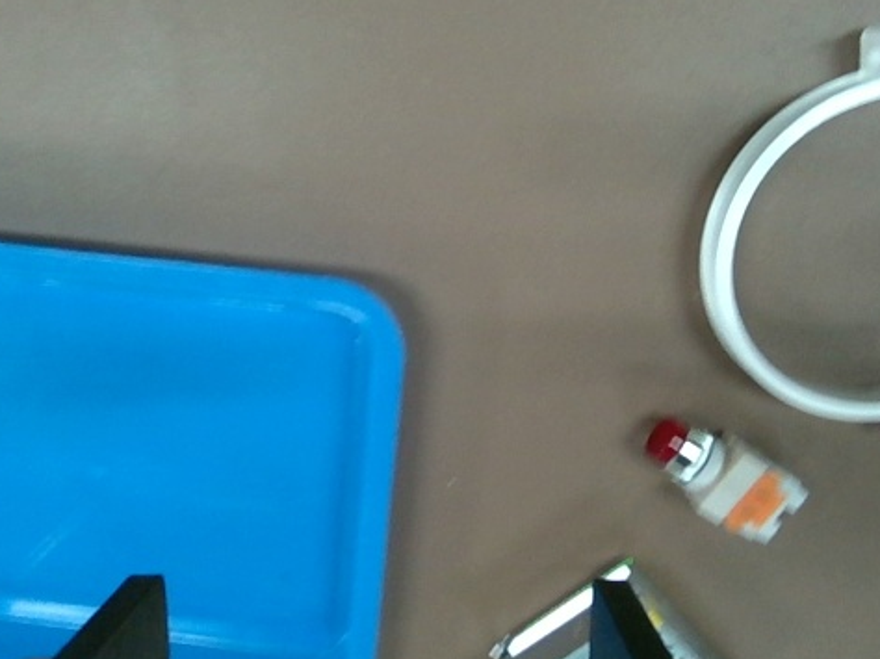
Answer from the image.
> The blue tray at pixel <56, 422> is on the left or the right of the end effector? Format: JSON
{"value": "left"}
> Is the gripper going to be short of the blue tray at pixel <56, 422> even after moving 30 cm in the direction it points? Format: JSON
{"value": false}
